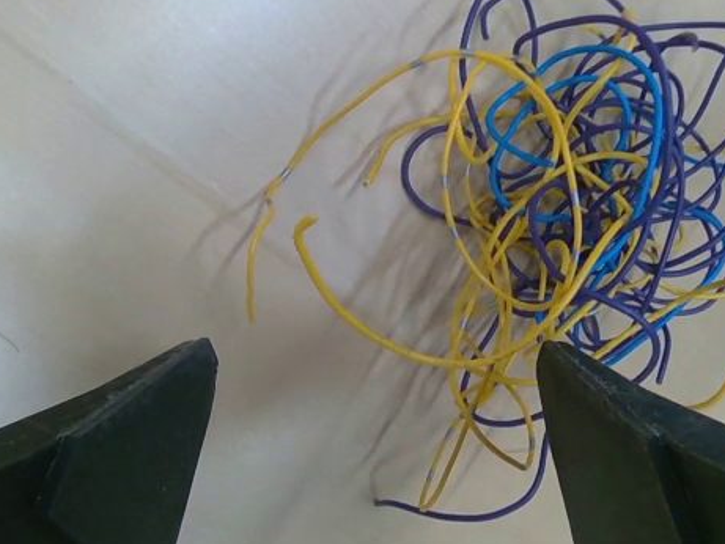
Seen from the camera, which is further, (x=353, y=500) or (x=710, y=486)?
(x=353, y=500)

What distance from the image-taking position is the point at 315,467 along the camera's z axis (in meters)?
0.186

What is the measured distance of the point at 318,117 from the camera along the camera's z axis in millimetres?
175

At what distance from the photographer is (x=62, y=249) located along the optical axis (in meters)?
0.156

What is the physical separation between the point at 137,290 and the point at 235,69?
6.3 centimetres

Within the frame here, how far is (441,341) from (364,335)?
0.027m

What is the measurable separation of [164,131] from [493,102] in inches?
3.58

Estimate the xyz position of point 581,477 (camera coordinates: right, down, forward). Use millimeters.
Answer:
(43, 40, 117)

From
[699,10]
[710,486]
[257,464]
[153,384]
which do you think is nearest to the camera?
[710,486]

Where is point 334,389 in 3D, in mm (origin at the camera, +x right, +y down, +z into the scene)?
(-8, 35, 186)

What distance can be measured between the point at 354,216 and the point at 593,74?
91 mm

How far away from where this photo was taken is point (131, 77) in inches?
6.20

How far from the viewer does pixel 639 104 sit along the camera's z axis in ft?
0.662

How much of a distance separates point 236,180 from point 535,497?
0.499ft

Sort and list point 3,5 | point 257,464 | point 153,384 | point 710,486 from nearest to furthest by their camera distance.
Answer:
1. point 710,486
2. point 153,384
3. point 3,5
4. point 257,464

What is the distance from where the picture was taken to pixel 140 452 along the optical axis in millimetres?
111

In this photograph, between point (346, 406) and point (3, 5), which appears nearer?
point (3, 5)

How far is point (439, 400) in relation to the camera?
0.653 feet

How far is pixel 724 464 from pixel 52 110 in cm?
15.6

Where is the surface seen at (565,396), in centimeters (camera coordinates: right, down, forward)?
(4.3, 2.7, 12.8)

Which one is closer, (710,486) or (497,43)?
(710,486)

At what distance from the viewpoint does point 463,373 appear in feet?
0.659

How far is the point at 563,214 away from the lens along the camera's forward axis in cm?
18.7
